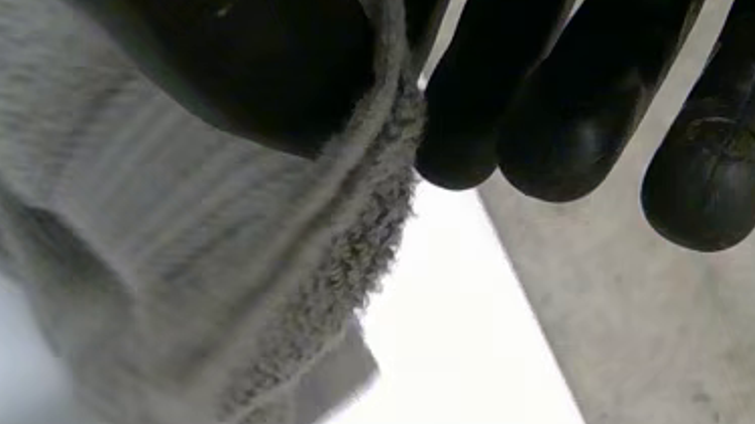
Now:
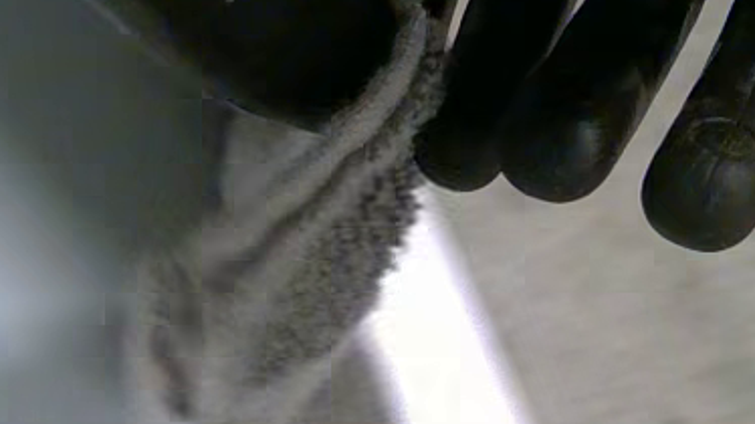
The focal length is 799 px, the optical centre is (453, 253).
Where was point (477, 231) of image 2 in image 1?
[525, 232]
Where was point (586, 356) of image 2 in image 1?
[621, 340]
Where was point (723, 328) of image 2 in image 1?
[740, 316]
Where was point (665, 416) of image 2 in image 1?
[690, 393]
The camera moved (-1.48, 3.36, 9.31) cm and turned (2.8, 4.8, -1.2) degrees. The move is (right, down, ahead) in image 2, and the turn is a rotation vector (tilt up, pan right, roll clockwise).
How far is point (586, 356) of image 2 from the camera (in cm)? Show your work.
Match in image 1: (621, 340)
Lens distortion: small
With the camera's turn undone = (621, 340) rotated by (-2.8, -4.8, 1.2) degrees = (551, 381)
Parallax in x = 551 - 586 = -35 px
Pixels from centre = 551 - 453 = 98 px
Depth = (focal length * move right - pixels from centre * move ahead) / parallax = (799 * (-1.48) - 98 * 9.31) / (-35) = (-1182.52 - 912.38) / (-35) = -2094.9 / (-35) = 59.9 cm
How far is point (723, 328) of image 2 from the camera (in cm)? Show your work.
Match in image 1: (740, 316)
Lens distortion: small
With the camera's turn undone = (740, 316) rotated by (-2.8, -4.8, 1.2) degrees = (666, 359)
Parallax in x = 666 - 723 = -57 px
Pixels from centre = 666 - 453 = 213 px
Depth = (focal length * move right - pixels from centre * move ahead) / parallax = (799 * (-1.48) - 213 * 9.31) / (-57) = (-1182.52 - 1983.03) / (-57) = -3165.55 / (-57) = 55.5 cm
